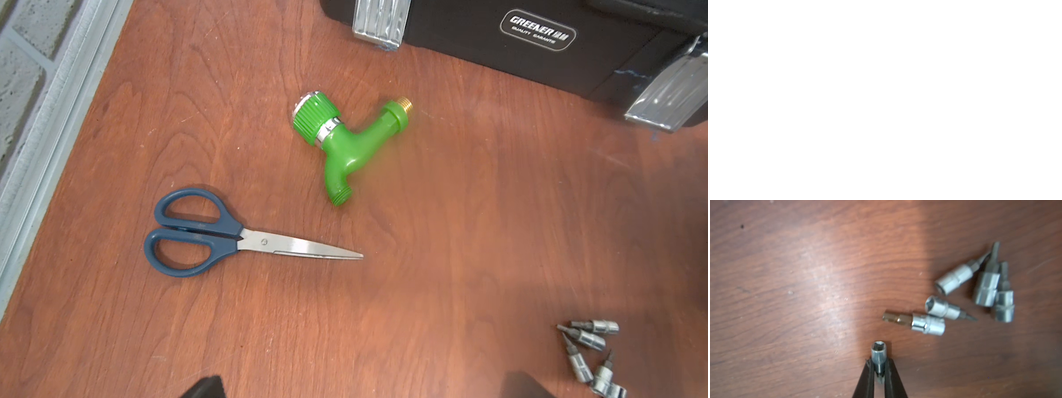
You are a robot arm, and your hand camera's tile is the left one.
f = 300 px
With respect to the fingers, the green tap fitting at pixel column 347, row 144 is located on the left.
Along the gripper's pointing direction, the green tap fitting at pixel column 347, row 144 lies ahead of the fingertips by 0.180 meters.
